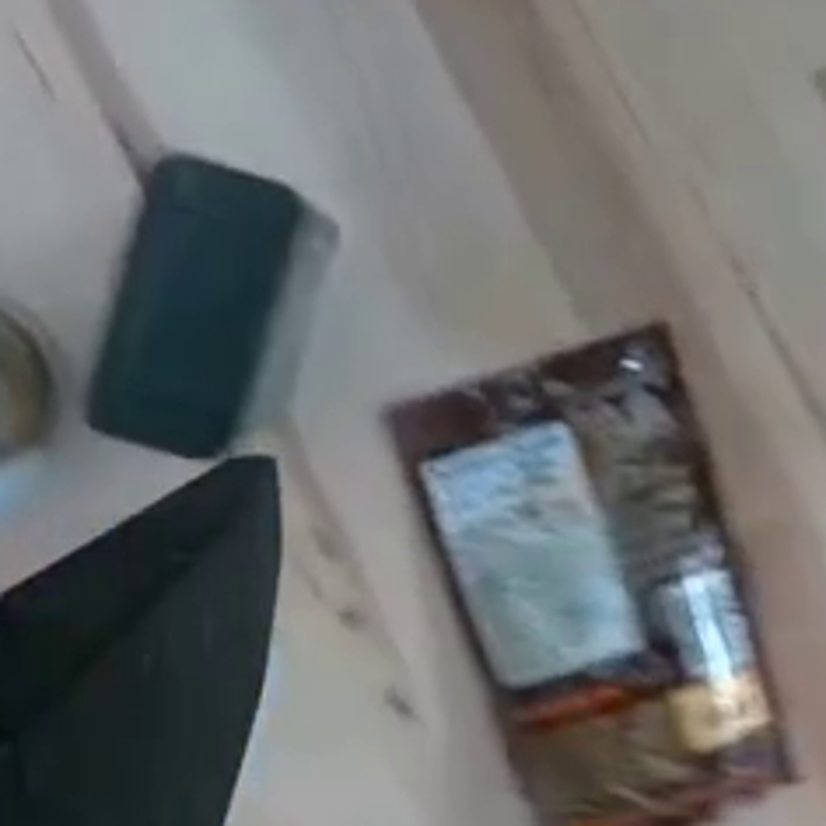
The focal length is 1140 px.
If the brown spice packet located at (x=579, y=565) stays put and the dark cap located at (x=201, y=306) is nudged sideways toward it, is the dark cap located at (x=201, y=306) nudged right or left?
Answer:
right
Moving sideways, through which edge could the dark cap located at (x=201, y=306) leave the frame after the shorter trip: left or right?
Answer:
left
